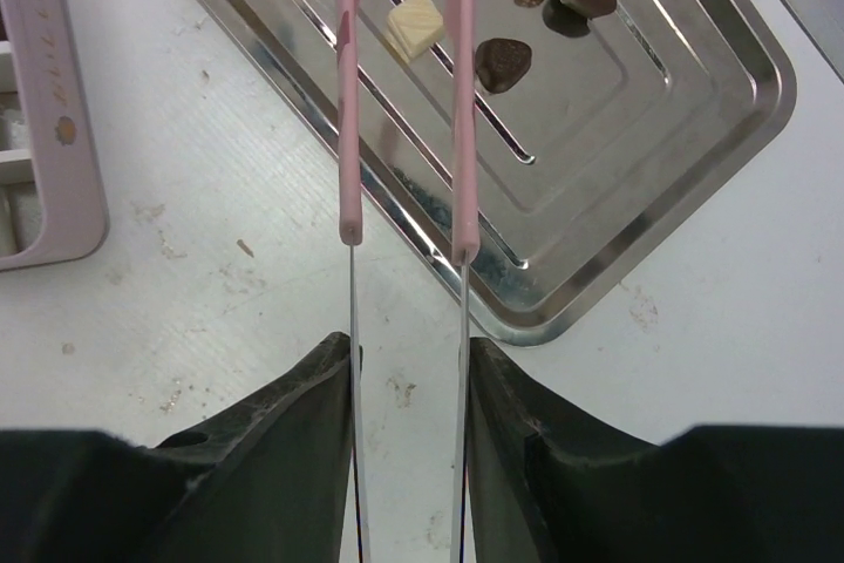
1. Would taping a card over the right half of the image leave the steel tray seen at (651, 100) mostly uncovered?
no
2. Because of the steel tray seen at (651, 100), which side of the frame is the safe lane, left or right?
left
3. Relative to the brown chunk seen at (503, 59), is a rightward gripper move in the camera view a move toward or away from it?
toward
